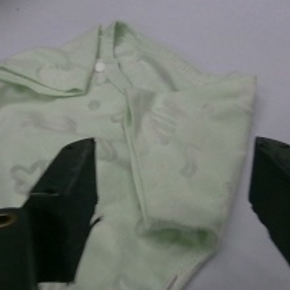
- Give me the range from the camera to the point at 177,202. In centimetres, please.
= 14.9
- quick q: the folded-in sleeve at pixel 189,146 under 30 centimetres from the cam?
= yes
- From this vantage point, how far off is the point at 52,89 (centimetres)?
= 21.6
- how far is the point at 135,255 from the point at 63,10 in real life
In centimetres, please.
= 25.4
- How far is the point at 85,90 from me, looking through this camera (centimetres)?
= 21.2
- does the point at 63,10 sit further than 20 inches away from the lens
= no
